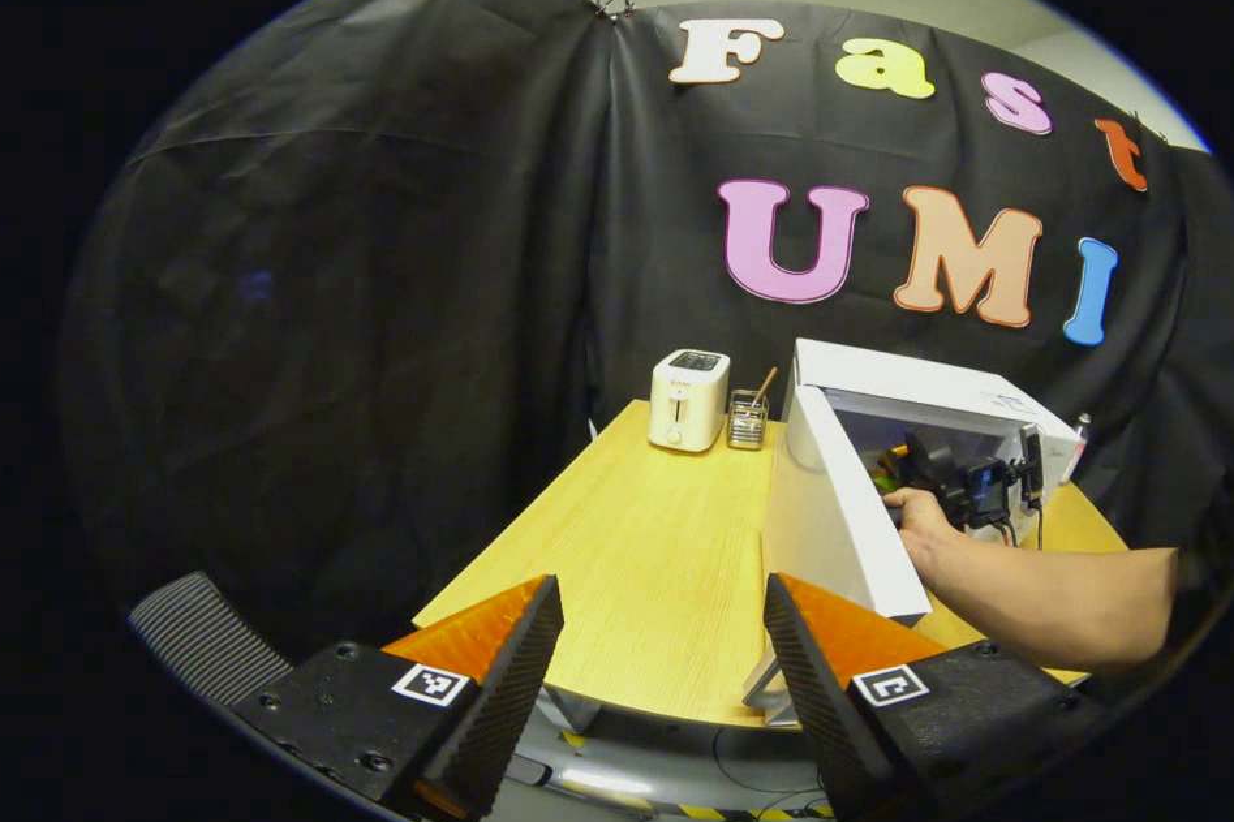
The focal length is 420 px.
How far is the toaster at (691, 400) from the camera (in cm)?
71.8
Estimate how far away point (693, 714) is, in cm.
26.0
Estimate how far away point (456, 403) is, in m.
0.587
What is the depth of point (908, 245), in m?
0.691
